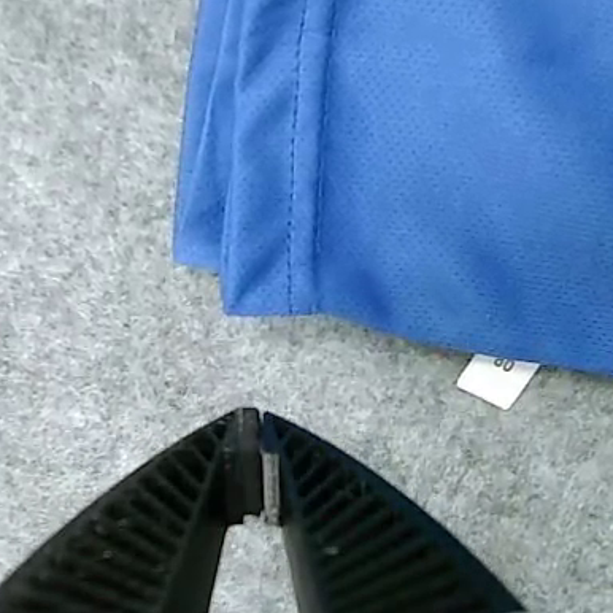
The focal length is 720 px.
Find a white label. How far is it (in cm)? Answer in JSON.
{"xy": [497, 380], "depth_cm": 15.9}
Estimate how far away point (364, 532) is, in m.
0.093
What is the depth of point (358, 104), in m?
0.137
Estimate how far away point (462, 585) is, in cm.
8.3
